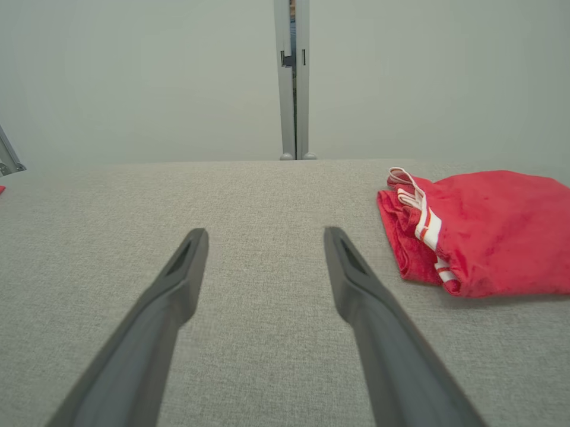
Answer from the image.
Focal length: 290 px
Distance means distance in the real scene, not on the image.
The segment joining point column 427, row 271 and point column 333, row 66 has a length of 62.4 centimeters.
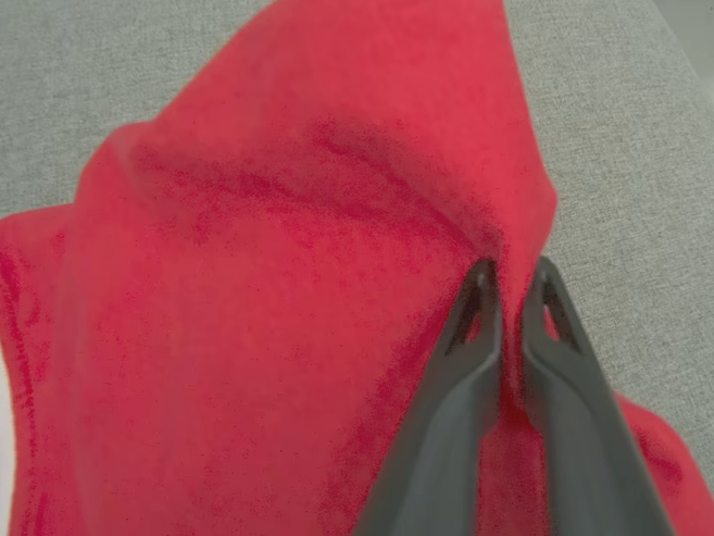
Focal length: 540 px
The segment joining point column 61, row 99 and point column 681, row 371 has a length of 28.7 centimeters.
